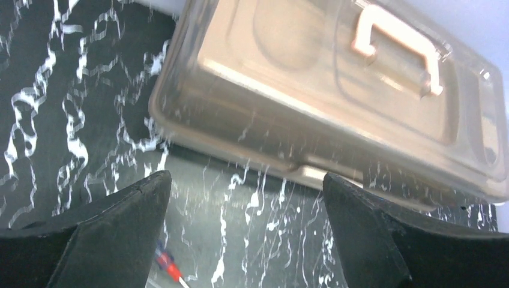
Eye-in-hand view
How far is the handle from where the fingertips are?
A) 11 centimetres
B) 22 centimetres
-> B
